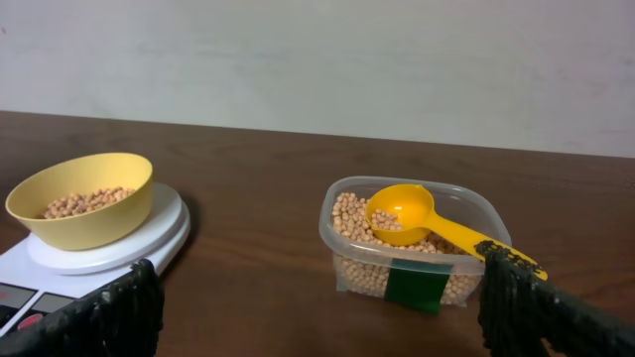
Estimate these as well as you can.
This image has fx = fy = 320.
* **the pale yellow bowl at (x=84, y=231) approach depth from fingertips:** 0.149 m
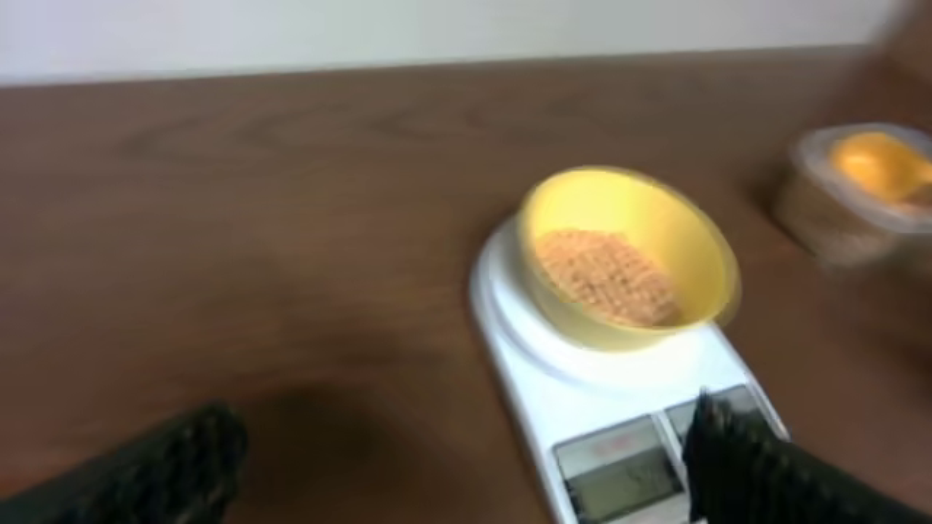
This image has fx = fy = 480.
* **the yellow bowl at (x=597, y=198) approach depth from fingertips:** 0.223 m
